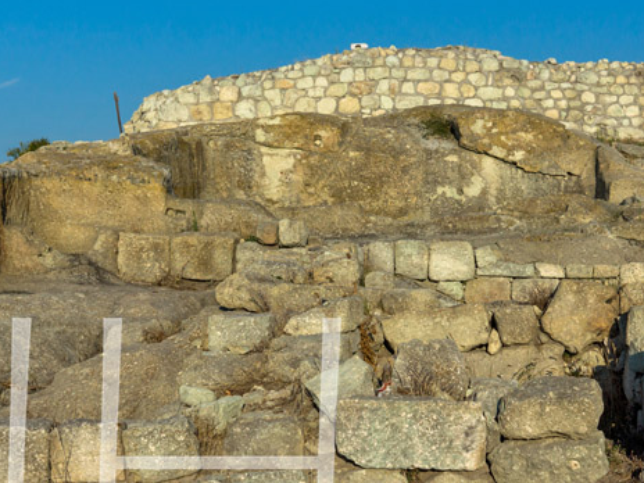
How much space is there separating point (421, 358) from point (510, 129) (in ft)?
24.5

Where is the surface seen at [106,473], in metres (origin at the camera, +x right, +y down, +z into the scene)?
(-1.07, 1.15, 4.33)

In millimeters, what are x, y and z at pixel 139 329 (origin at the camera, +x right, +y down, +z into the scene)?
(-1341, 651, 6494)

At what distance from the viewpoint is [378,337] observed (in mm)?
6607

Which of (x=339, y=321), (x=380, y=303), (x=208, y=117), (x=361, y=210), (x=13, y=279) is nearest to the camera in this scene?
(x=339, y=321)

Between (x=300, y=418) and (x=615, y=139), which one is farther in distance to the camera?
(x=615, y=139)

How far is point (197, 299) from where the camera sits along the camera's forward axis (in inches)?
302

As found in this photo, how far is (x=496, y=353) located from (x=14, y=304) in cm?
393

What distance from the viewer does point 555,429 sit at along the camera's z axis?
4258 millimetres

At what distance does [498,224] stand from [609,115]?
5.92m

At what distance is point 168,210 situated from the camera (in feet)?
31.9

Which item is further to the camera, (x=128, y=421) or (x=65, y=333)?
(x=65, y=333)

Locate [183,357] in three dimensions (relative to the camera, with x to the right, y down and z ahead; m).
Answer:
(-0.90, 0.76, 5.75)

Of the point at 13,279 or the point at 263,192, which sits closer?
the point at 13,279

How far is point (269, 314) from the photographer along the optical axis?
239 inches

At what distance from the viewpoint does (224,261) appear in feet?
28.9

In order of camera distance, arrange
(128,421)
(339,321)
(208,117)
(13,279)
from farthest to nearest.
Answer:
(208,117)
(13,279)
(339,321)
(128,421)

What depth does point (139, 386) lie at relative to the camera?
546 centimetres

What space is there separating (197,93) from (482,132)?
496cm

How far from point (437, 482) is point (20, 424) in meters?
2.10

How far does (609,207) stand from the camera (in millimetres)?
10351

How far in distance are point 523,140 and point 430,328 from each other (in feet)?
18.0

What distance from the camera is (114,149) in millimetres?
10982
